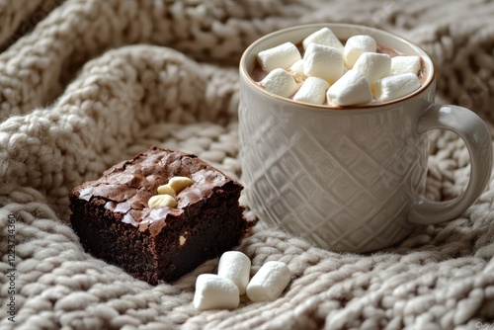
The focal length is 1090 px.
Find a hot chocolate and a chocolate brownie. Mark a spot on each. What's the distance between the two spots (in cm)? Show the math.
Hot chocolate: at (338, 71), depth ~ 50.3 cm
Chocolate brownie: at (158, 228), depth ~ 48.2 cm
Gap in the image plane ~ 10.8 cm
Depth gap = 50.3 - 48.2 = 2.1 cm
Straight-line distance = sqrt(gap in the image plane**2 + depth gap**2) = sqrt(10.8**2 + 2.1**2) = 11.0 cm
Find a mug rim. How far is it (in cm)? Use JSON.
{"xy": [340, 108], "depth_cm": 47.9}
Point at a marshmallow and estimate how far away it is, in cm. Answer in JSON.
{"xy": [395, 86], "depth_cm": 49.0}
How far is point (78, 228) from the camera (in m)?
0.52
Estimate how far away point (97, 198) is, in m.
0.50
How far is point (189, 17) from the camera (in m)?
0.62
